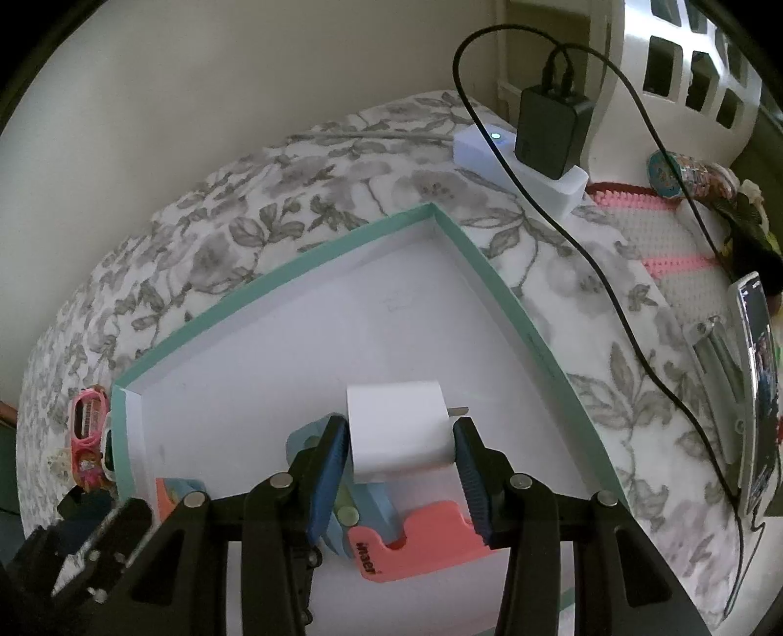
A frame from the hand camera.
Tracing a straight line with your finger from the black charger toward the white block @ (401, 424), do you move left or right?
left
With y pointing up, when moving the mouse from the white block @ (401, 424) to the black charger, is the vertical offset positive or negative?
positive
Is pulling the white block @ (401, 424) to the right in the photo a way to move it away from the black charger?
no
